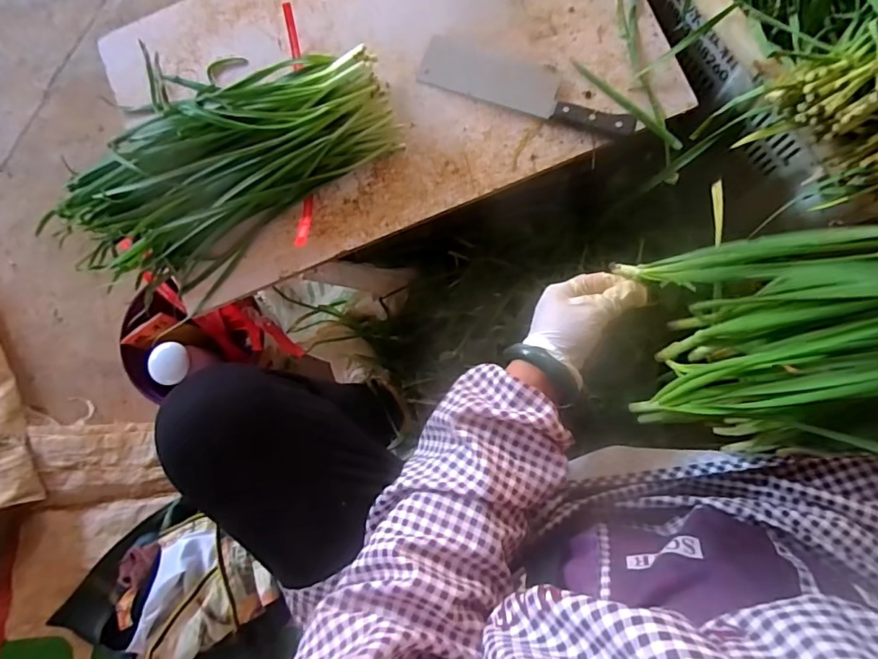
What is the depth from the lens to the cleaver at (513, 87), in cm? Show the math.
Edge pixels: (423, 56), (636, 120)
Physical size across the line of sight ≈ 27.0 cm
Size in pixels = sqrt((636 - 423)^2 + (120 - 56)^2) = 222 px
Focal length ≈ 500 px
Distance from the camera = focal length * physical size / size in pixels = 500 * 27.0 / 222 = 60.8 cm
